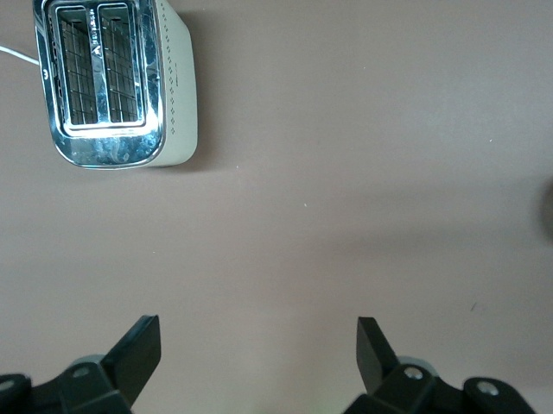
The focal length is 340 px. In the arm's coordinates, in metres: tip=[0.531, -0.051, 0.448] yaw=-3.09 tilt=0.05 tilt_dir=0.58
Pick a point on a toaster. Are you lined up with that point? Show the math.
Toaster: at (116, 58)
Where the gripper would land: (283, 217)
Offset right in the picture: about -0.212 m
Offset up in the picture: about 0.236 m
Picture right, in the arm's axes = (cos(yaw), sin(yaw)) = (cos(-3.09), sin(-3.09)) = (-0.999, -0.052)
Picture up, in the arm's axes = (-sin(yaw), cos(yaw)) = (0.052, -0.999)
Move = offset right * picture right + offset up * picture up = -0.212 * (-0.999, -0.052) + 0.236 * (0.052, -0.999) = (0.224, -0.225) m
New position = tip + move = (0.531, -0.051) + (0.224, -0.225) = (0.755, -0.276) m
Distance to move = sqrt(0.224^2 + (-0.225)^2) = 0.317 m
Lined up (within 0.02 m)? 0.317 >= 0.02, so no
